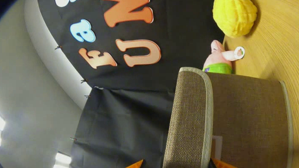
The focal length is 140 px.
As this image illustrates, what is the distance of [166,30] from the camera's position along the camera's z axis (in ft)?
2.48

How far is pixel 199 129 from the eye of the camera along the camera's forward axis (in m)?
0.12

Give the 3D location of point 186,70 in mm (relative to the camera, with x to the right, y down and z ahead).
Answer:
(44, -19, 167)

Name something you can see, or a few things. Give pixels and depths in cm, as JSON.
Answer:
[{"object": "brown fabric storage box", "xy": [250, 122], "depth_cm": 14.0}, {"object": "yellow plush toy", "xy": [235, 13], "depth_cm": 25.3}]

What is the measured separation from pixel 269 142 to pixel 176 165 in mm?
133

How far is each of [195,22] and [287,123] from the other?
0.70 metres

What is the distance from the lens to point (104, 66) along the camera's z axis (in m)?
1.20

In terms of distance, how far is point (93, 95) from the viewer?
1400mm

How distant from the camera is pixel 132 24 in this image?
775mm

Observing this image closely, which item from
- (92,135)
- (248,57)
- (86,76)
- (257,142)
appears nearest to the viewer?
(257,142)

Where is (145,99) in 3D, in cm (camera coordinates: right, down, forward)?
(-3.2, 15.2, 118.2)

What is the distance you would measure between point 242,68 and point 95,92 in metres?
1.36

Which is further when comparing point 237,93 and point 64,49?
point 64,49

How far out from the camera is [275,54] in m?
0.19

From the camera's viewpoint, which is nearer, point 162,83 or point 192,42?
point 192,42

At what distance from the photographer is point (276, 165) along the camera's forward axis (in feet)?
0.31

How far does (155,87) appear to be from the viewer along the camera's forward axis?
49.21 inches

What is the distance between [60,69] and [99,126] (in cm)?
117.4
